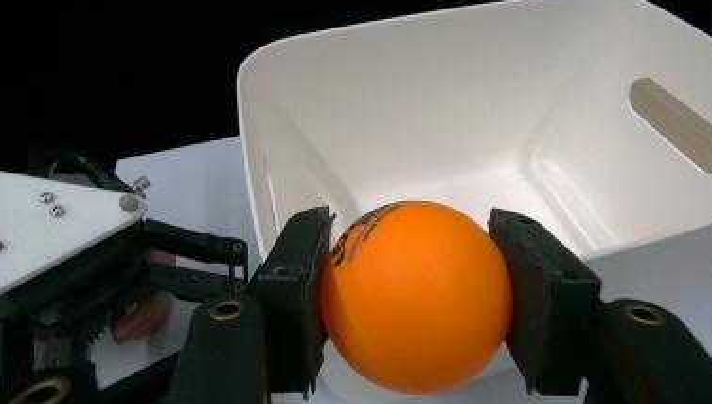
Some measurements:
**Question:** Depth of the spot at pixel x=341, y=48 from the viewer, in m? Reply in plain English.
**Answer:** 0.256 m, roughly.

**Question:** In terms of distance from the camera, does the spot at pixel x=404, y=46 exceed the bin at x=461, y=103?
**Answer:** no

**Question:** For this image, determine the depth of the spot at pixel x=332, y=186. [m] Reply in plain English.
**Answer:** It's 0.332 m away.

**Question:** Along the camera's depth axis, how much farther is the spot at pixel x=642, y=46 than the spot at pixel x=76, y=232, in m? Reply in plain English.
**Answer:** Approximately 0.108 m.

